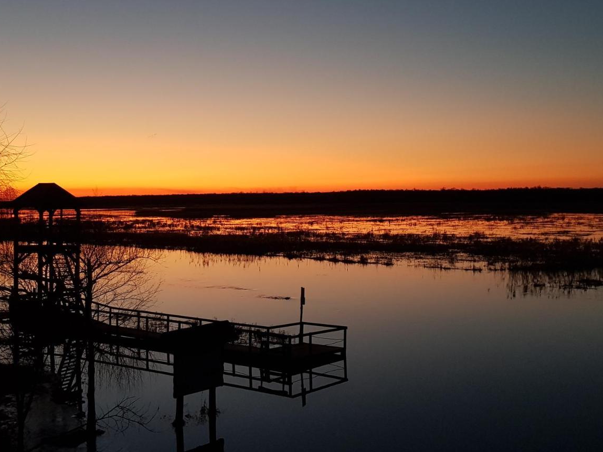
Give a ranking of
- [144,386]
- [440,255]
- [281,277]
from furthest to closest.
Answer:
[440,255], [281,277], [144,386]

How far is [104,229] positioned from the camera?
73.9 meters

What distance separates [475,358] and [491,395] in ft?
15.4

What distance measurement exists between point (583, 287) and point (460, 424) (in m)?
25.1

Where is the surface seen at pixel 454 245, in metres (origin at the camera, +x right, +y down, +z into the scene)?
(16.30, 2.11, 64.02)

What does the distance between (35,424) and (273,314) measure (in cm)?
1783

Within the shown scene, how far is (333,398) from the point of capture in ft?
75.5

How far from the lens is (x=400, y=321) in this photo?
113 feet

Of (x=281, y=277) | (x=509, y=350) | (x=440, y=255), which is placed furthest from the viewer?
(x=440, y=255)

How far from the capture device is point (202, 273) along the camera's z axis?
170 ft

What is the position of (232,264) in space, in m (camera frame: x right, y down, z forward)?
(-6.56, 3.64, 57.16)

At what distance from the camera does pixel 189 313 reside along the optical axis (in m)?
35.9

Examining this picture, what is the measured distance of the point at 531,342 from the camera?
1171 inches

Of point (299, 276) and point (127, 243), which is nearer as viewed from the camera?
point (299, 276)

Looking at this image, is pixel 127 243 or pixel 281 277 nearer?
pixel 281 277

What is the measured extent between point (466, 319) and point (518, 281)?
39.6 feet

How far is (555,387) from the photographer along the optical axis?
23430 millimetres

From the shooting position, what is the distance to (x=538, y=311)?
35.6 meters

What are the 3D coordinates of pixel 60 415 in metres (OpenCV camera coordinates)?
(-8.34, 6.56, 20.67)

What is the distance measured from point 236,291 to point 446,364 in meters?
20.0

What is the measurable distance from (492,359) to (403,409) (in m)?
7.21

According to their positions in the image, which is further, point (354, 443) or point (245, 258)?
point (245, 258)

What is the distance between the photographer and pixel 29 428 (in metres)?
18.7
